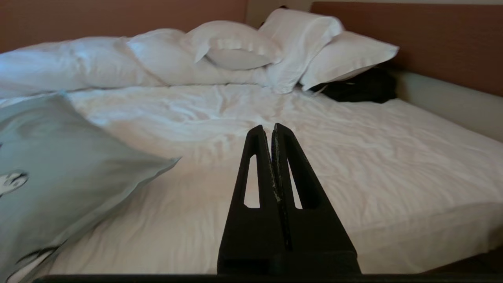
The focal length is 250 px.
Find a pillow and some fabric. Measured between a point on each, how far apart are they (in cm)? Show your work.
Pillow: pixel (355, 52), depth: about 120.8 cm
Fabric: pixel (221, 35), depth: about 123.8 cm
Gap in the image plane: about 65.3 cm
Depth gap = 123.8 - 120.8 = 3.0 cm
Distance = sqrt(gap in the image plane^2 + depth gap^2) = sqrt(65.3^2 + 3.0^2) = 65.4 cm
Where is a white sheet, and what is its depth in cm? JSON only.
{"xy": [409, 170], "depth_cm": 71.8}
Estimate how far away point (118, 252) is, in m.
0.467
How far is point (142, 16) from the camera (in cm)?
226.4
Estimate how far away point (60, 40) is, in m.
2.132
